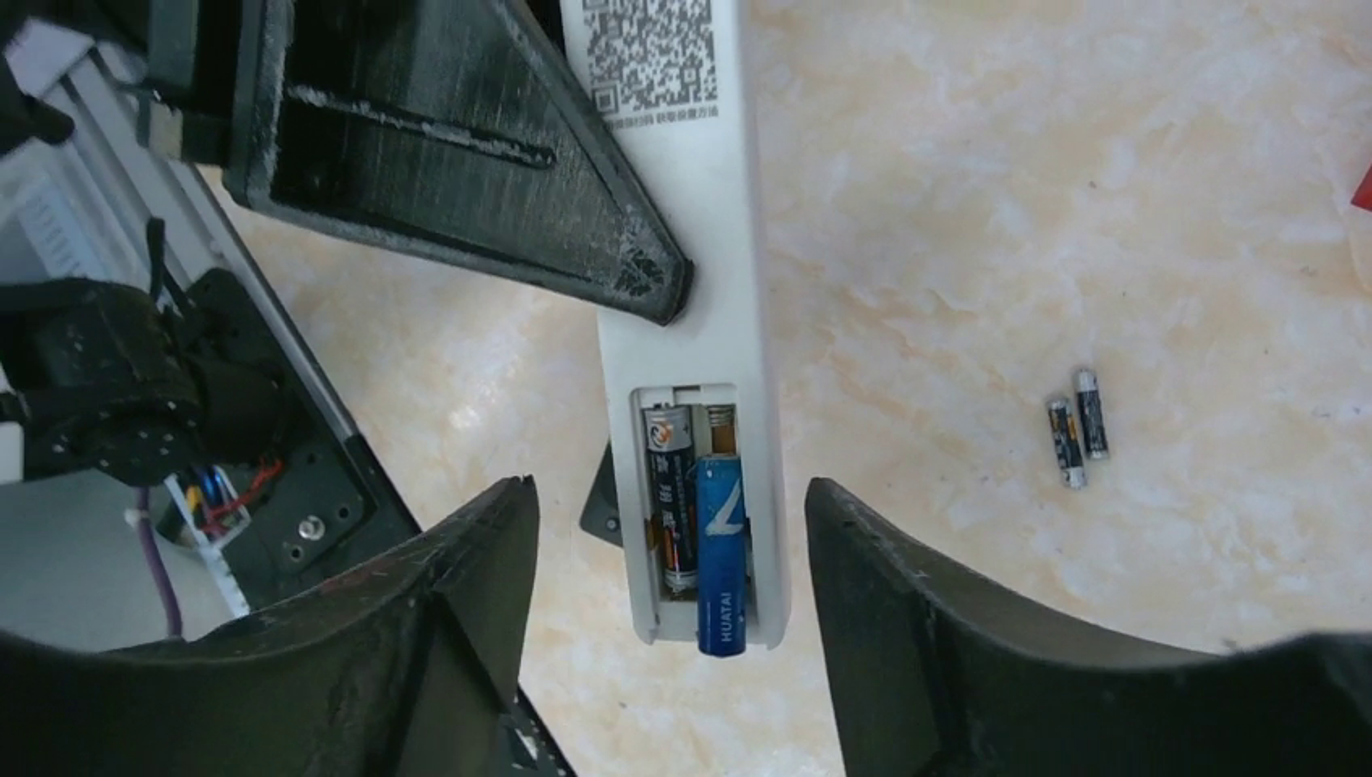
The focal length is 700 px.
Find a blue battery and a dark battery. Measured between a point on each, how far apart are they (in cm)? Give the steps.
Blue battery: at (717, 468), depth ≈ 14.8 cm
Dark battery: at (664, 420), depth ≈ 14.9 cm
Gap in the image plane ≈ 1.5 cm
Depth gap = 14.9 − 14.8 = 0.1 cm
Total distance = √(gap in the image plane² + depth gap²) = √(1.5² + 0.1²) = 1.5 cm
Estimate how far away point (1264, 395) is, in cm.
31.9
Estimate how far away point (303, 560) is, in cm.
41.3
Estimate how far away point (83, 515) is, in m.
0.46
